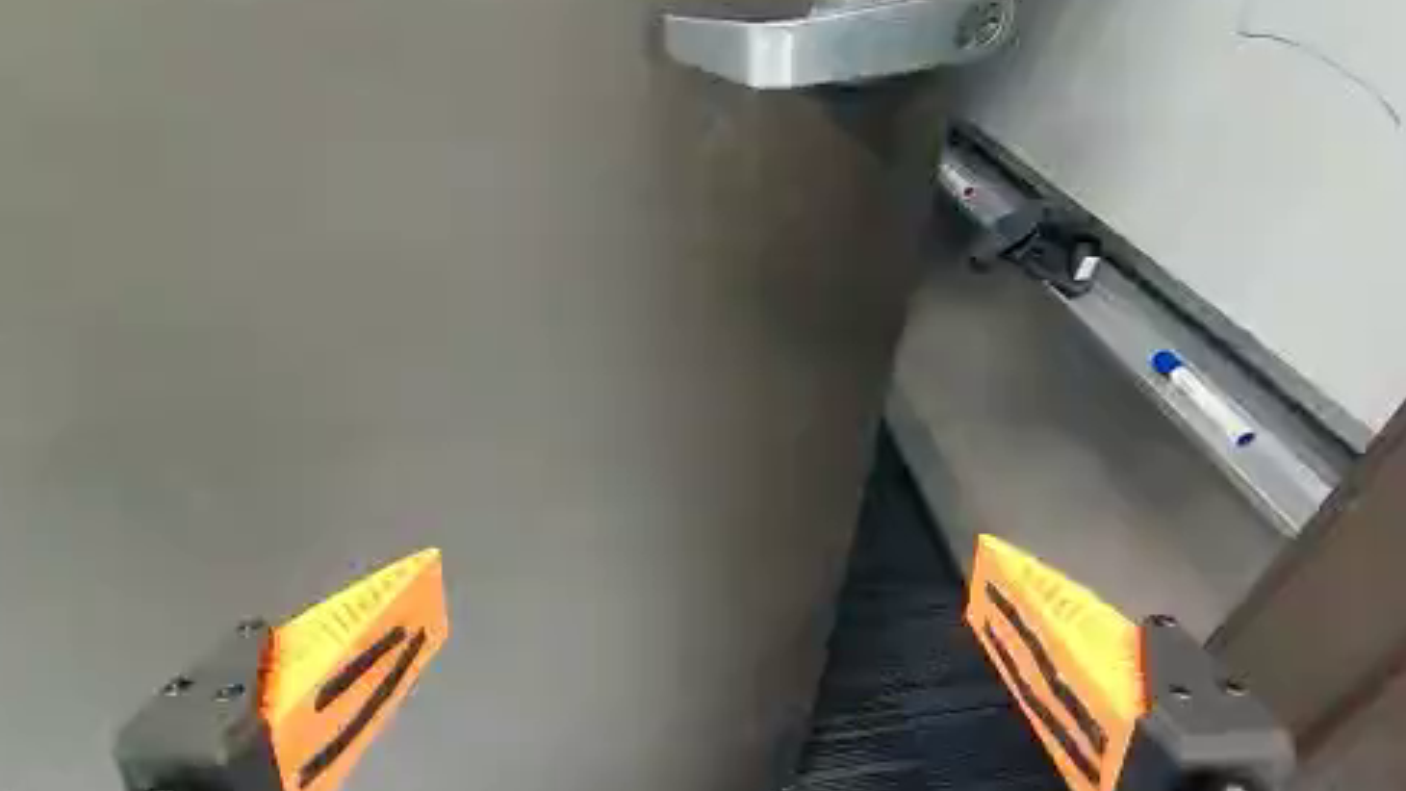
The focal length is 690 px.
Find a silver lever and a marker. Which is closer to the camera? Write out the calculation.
Silver lever: at (893, 12), depth ≈ 25.1 cm
Marker: at (1170, 365), depth ≈ 65.4 cm
Compare the depths: 25.1 < 65.4
Answer: silver lever
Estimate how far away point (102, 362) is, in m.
0.255
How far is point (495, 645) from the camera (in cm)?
46.8
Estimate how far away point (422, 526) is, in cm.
37.7
